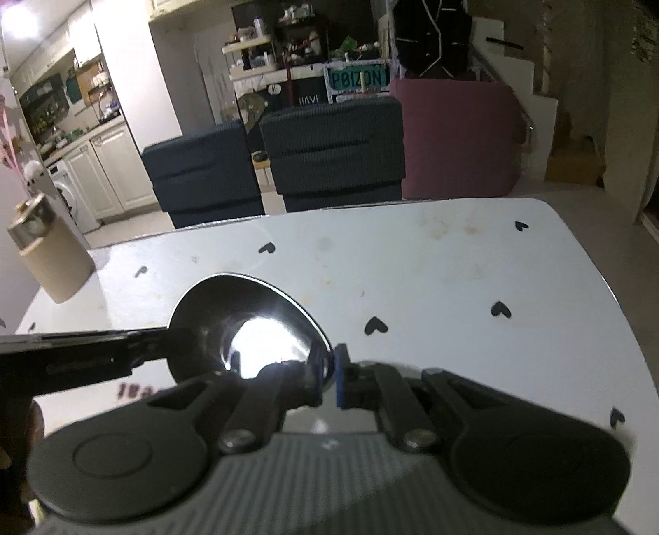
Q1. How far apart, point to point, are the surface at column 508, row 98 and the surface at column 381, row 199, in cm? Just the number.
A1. 135.5

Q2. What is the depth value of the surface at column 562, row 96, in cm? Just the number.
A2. 143.8

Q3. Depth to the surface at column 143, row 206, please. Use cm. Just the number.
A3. 230.1

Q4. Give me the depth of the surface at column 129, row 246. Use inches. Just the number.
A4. 21.9

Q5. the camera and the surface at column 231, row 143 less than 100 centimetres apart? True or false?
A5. true

